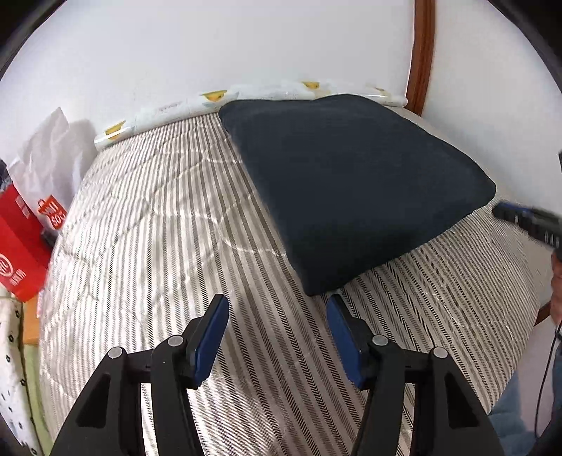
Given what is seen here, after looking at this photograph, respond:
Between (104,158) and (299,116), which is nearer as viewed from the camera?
(299,116)

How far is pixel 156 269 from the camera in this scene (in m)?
0.160

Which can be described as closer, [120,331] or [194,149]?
[120,331]

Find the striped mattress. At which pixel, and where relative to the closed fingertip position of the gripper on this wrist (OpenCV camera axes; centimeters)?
(158, 228), offset (-11.7, -5.0, 5.7)

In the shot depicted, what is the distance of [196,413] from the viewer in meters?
0.093

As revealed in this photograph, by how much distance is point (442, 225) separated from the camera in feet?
0.464

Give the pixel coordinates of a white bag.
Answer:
(46, 158)

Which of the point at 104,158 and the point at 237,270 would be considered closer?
the point at 237,270

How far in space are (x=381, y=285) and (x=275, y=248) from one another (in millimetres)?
89

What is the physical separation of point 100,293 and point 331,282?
20.0cm

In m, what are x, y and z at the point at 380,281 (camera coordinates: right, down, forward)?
(0.078, 0.028, 0.147)

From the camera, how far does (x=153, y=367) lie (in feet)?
0.184

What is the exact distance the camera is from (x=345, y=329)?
8.3cm

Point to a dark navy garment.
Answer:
(351, 186)

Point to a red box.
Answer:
(18, 246)

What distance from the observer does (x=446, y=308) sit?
0.426 feet

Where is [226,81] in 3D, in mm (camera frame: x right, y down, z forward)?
(-121, -381, 384)

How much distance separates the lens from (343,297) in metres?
0.142

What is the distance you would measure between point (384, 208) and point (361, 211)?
18mm

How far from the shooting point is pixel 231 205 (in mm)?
204

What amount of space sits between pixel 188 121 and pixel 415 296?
483mm
